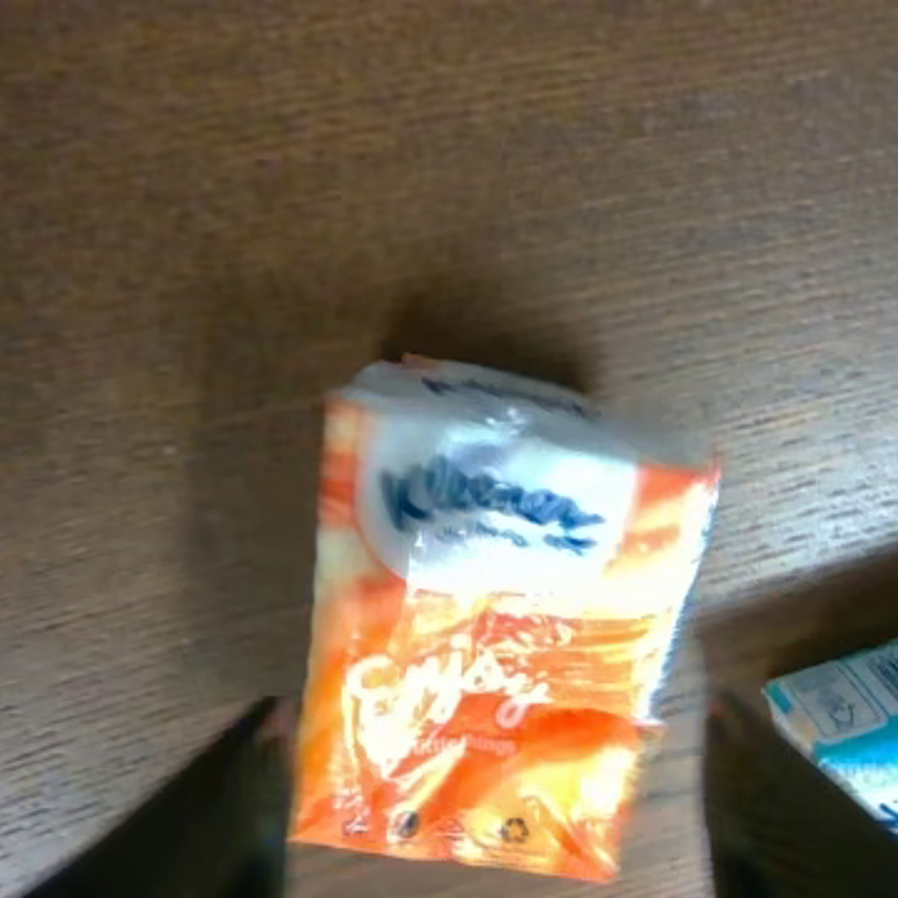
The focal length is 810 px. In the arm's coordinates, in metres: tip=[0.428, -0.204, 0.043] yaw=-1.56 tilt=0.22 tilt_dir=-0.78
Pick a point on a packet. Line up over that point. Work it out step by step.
Packet: pixel (515, 512)
Where the gripper would land: (473, 642)
Error right in the image ≈ 0.005 m
Error up in the image ≈ 0.021 m
Image right, in the arm's axes = (cos(yaw), sin(yaw)) = (cos(-1.56), sin(-1.56)) = (0.011, -1.000)
Image up, in the arm's axes = (-sin(yaw), cos(yaw)) = (1.000, 0.011)
Move = error right * image right + error up * image up = 0.005 * (0.011, -1.000) + 0.021 * (1.000, 0.011) = (0.021, -0.005) m
Target = tip + move = (0.428, -0.204) + (0.021, -0.005) = (0.449, -0.209) m
Length of the move = sqrt(0.021^2 + (-0.005)^2) = 0.022 m
Lined up already (within 0.02 m)? 0.022 >= 0.02, so no
